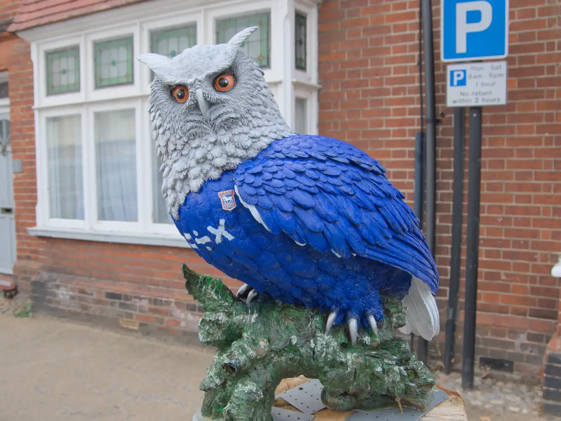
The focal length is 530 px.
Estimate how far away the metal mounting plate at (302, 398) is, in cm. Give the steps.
Opposite edges: (280, 398), (319, 380)
True size: about 18.1 cm
Size in the image = sqrt((319 - 280)^2 + (398 - 380)^2) = 43 px
Depth = focal length * true size / size in the image = 530 * 18.1 / 43 = 223.1 cm
